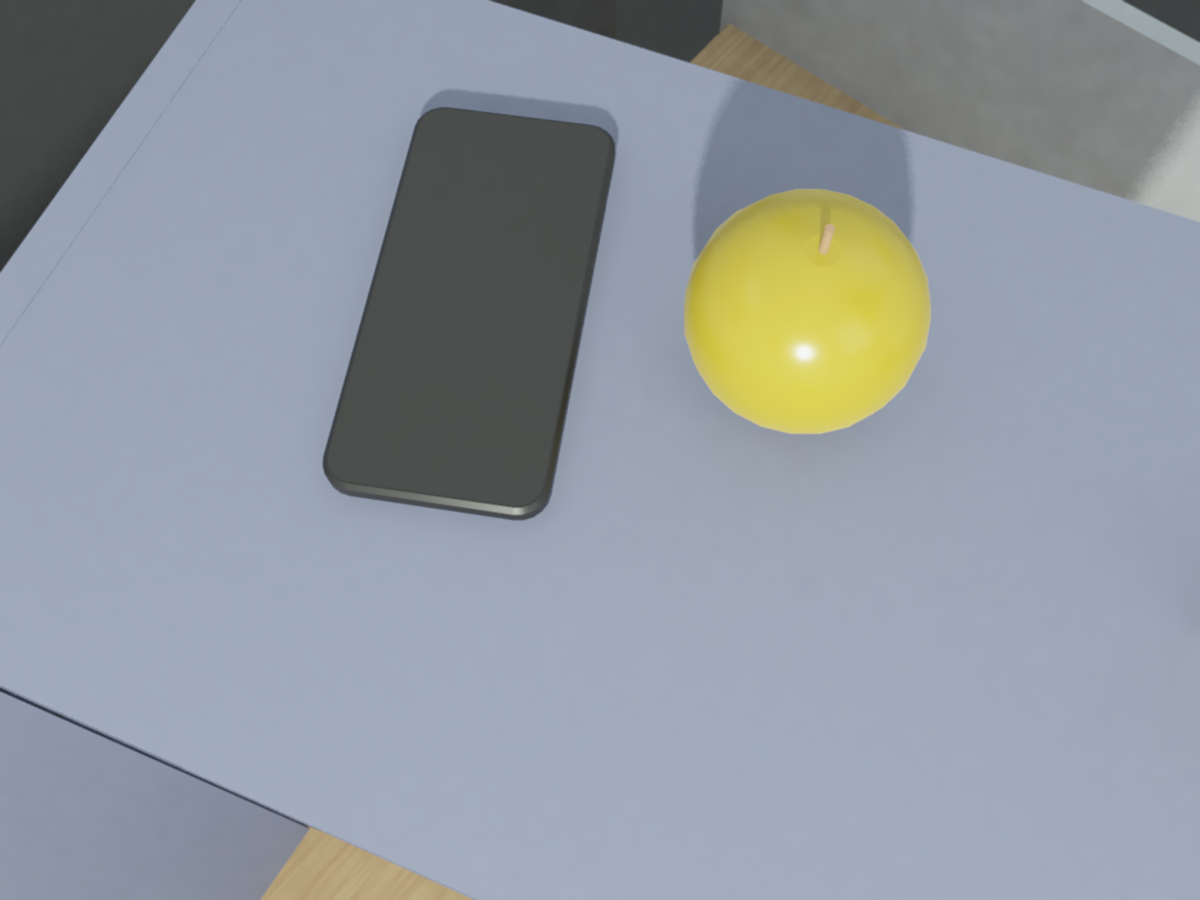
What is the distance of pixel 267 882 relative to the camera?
0.88 metres

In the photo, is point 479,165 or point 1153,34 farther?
point 1153,34

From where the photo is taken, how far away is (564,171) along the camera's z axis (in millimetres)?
385

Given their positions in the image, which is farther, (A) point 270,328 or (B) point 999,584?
(A) point 270,328

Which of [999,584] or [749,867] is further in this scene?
[999,584]

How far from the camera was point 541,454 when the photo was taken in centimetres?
34.5

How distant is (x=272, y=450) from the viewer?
355 millimetres

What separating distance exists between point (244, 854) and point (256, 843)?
0.49 inches

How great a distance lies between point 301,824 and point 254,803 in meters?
0.13

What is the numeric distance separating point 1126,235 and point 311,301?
265mm

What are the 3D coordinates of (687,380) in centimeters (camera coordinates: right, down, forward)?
(2.7, -2.2, 36.3)

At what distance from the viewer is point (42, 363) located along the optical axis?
368 mm

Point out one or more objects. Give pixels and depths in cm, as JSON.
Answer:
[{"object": "phone", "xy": [474, 316], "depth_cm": 36.3}]

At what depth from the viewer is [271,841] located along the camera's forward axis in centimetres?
84.2

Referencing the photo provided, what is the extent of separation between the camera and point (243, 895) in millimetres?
848

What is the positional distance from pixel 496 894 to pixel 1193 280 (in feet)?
0.93

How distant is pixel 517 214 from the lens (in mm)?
379

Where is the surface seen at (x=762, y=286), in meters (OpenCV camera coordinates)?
(0.042, -0.043, 0.306)
